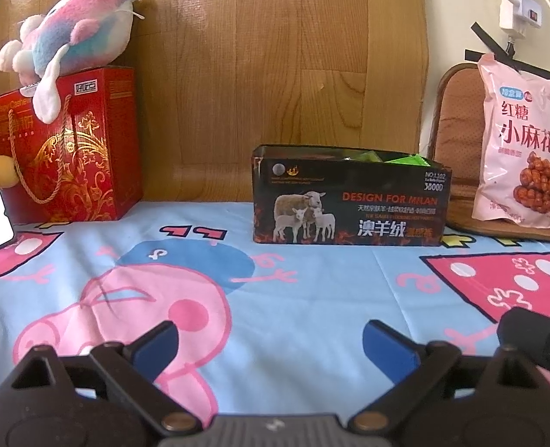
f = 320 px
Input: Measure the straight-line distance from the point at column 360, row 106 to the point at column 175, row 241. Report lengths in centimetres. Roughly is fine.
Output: About 30 centimetres apart.
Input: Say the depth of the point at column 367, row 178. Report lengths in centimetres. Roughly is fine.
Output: Approximately 29 centimetres.
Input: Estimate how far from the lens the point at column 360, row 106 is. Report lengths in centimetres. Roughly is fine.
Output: Around 42 centimetres.
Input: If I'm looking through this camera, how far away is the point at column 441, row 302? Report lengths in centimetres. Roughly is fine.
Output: It's about 21 centimetres away.
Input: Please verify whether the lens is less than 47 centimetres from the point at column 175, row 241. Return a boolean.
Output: true
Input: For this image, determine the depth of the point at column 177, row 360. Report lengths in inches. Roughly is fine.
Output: Roughly 7 inches.
